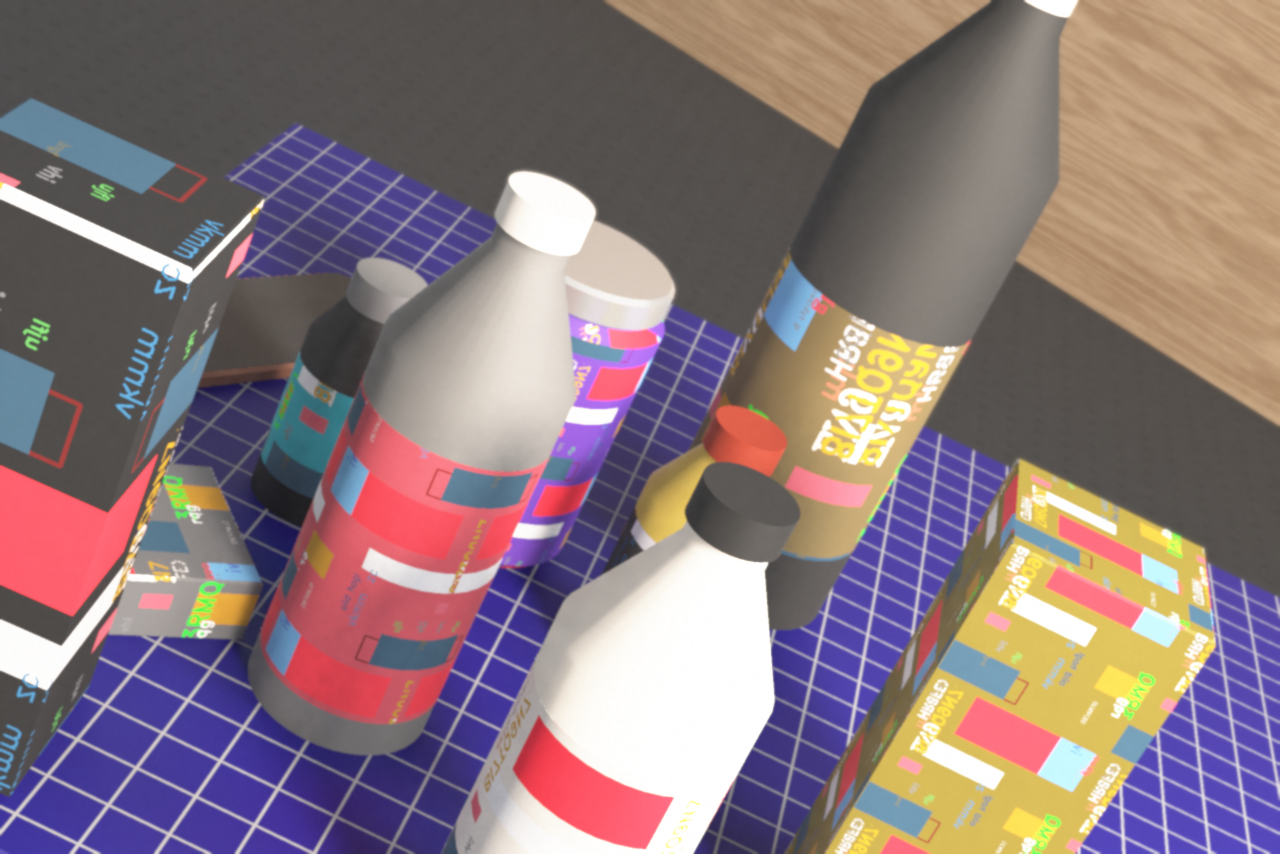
Query: I want to know how far the bottle at (x=642, y=690) is from the camera.
Result: 22.1 inches
Query: please estimate depth for point (x=115, y=585)
Result: 25.6 inches
Query: Say the depth of point (x=823, y=563).
Result: 35.3 inches
Query: What is the Euclidean distance between the bottle at (x=642, y=690) and point (x=959, y=523)?
Result: 21.6 inches
